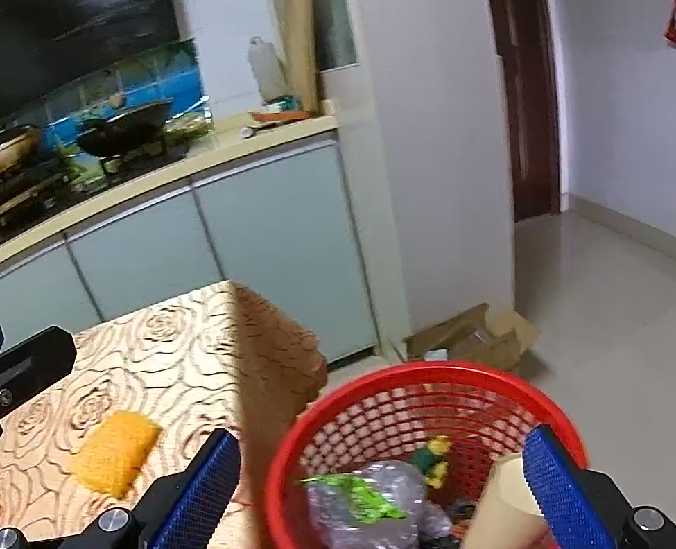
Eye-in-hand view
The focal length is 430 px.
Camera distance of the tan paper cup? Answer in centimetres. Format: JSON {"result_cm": 19.2}
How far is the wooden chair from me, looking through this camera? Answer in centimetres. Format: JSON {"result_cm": null}
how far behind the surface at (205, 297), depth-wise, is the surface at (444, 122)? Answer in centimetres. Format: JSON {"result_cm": 33.8}
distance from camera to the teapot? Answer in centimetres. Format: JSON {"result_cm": null}
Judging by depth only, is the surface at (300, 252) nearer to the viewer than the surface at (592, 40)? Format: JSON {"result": true}
